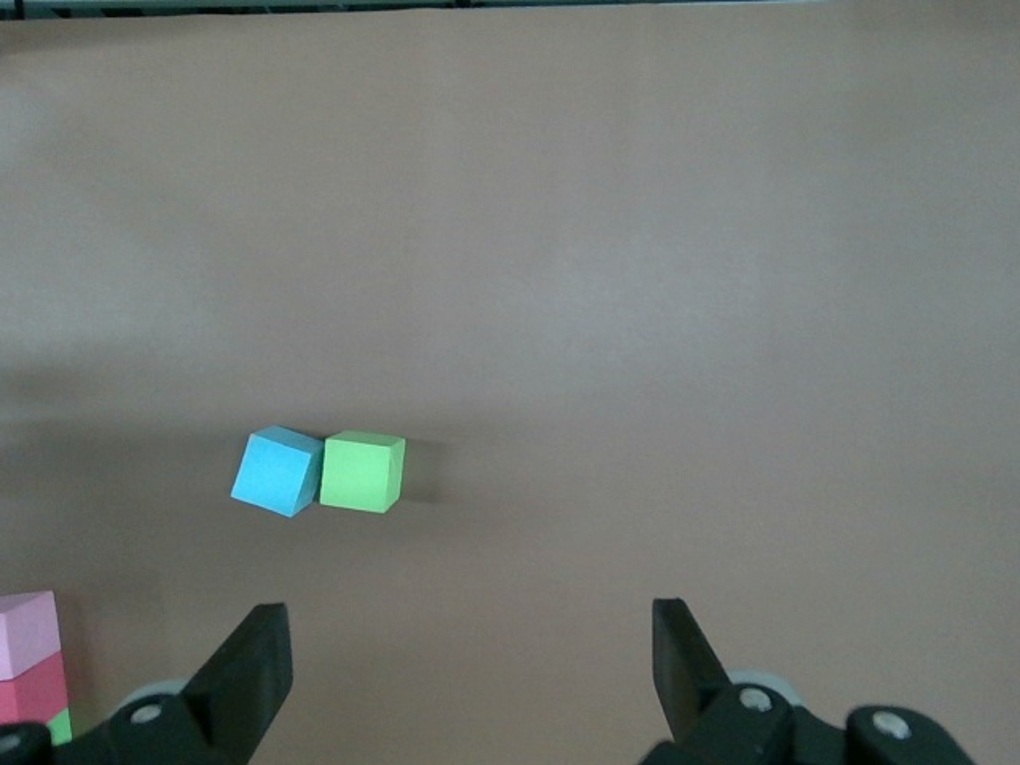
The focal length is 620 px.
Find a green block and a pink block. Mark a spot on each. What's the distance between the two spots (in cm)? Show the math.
Green block: at (362, 466), depth ≈ 54.7 cm
Pink block: at (29, 636), depth ≈ 58.5 cm
Difference across the image ≈ 36.9 cm
Depth difference = 58.5 - 54.7 = 3.8 cm
Distance = √(difference across the image² + depth difference²) = √(36.9² + 3.8²) = 37.1 cm
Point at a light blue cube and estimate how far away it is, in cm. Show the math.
Position in the image: (281, 462)
Edge pixels: (242, 458), (319, 483)
Size in pixels = √((319 - 242)² + (483 - 458)²) = 81 px
Actual size ≈ 7.1 cm
Depth = focal length · actual size / size in pixels = 620 · 7.1 / 81 = 54.3 cm
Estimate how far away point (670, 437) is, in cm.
60.3
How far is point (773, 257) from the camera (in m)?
0.592
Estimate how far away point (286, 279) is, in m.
0.601
